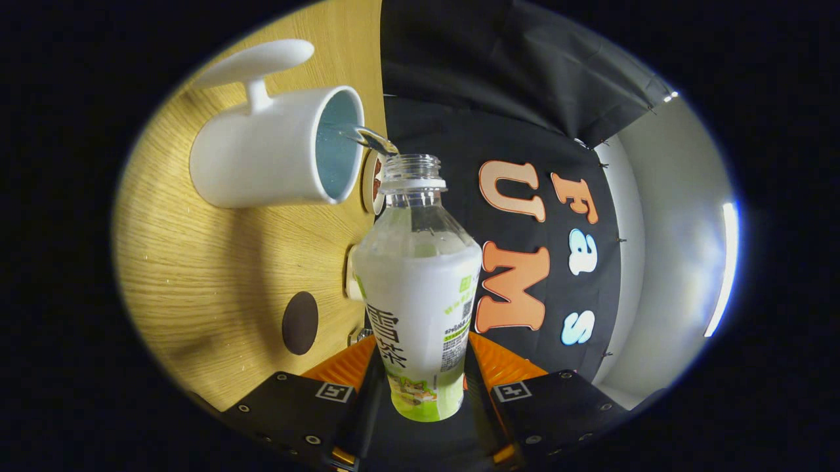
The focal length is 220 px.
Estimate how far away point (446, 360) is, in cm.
9.6
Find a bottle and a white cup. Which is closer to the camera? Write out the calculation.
Bottle: pixel (418, 253), depth: about 7.7 cm
White cup: pixel (270, 156), depth: about 4.6 cm
Compare the depths: 4.6 < 7.7
Answer: white cup
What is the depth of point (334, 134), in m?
0.09
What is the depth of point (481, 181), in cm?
82.0
